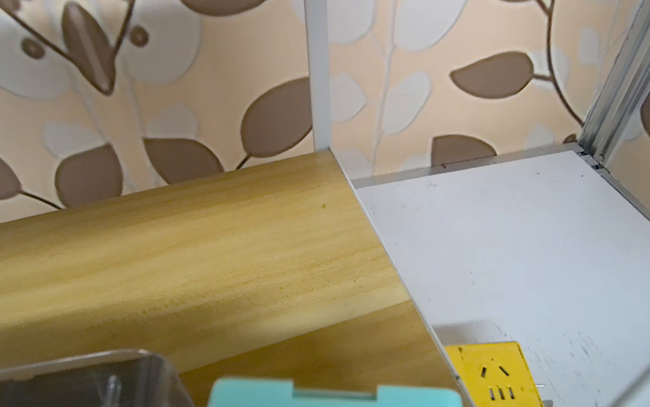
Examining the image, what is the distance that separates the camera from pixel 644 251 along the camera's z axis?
416 mm

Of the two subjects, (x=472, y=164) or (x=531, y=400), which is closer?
(x=531, y=400)

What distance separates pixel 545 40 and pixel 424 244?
0.26 metres

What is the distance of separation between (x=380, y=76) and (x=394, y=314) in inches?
13.19

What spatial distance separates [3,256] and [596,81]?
2.070 feet

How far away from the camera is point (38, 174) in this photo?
1.419 feet

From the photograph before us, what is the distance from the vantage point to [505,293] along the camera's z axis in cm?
38.5

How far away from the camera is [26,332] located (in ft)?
0.60

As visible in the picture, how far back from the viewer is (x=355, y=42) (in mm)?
432

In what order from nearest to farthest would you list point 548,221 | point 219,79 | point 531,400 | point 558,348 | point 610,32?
point 531,400 < point 558,348 < point 219,79 < point 548,221 < point 610,32

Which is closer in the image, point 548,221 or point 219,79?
point 219,79

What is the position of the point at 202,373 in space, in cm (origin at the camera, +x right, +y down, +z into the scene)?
(-5.1, 6.7, 16.5)

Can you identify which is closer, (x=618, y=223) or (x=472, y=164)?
(x=618, y=223)

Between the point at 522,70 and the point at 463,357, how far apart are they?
362 millimetres

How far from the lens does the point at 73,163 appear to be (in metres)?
0.43

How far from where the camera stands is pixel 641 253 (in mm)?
416

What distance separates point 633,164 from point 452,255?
308mm

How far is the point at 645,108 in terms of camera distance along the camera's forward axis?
0.52 metres

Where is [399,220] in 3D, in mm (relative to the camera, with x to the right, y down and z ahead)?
(86, 19, 464)

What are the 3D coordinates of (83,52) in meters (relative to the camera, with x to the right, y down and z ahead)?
(-0.219, -0.126, 0.374)

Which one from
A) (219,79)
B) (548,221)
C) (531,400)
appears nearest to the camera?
(531,400)

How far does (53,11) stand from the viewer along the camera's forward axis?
351mm

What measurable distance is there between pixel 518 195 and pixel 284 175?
0.35 m
